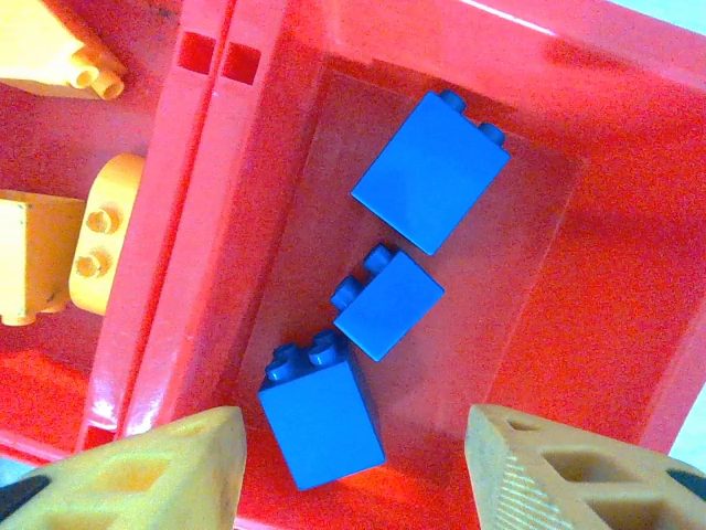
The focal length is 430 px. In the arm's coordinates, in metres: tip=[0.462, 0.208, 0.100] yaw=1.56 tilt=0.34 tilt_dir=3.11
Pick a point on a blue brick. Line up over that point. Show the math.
Blue brick: at (381, 309)
Going straight down, the gripper lands at: (353, 358)
Offset right in the picture: about 0.009 m
Offset up in the picture: about 0.016 m
Picture right, in the arm's axes = (cos(yaw), sin(yaw)) = (cos(1.56), sin(1.56)) = (0.011, 1.000)
Picture up, in the arm's axes = (-sin(yaw), cos(yaw)) = (-1.000, 0.011)
Move = offset right * picture right + offset up * picture up = 0.009 * (0.011, 1.000) + 0.016 * (-1.000, 0.011) = (-0.016, 0.009) m
Target = tip + move = (0.462, 0.208) + (-0.016, 0.009) = (0.446, 0.217) m
Length of the move = sqrt((-0.016)^2 + 0.009^2) = 0.018 m
Lined up already (within 0.02 m)? 0.018 < 0.02, so yes
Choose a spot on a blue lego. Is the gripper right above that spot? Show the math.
Blue lego: at (437, 165)
Going straight down, the gripper lands at: (353, 358)
Offset right in the picture: about 0.026 m
Offset up in the picture: about 0.060 m
Picture right, in the arm's axes = (cos(yaw), sin(yaw)) = (cos(1.56), sin(1.56)) = (0.011, 1.000)
Picture up, in the arm's axes = (-sin(yaw), cos(yaw)) = (-1.000, 0.011)
Move = offset right * picture right + offset up * picture up = 0.026 * (0.011, 1.000) + 0.060 * (-1.000, 0.011) = (-0.060, 0.027) m
Target = tip + move = (0.462, 0.208) + (-0.060, 0.027) = (0.402, 0.235) m
Length of the move = sqrt((-0.060)^2 + 0.027^2) = 0.066 m
Lined up (within 0.02 m)? 0.066 >= 0.02, so no
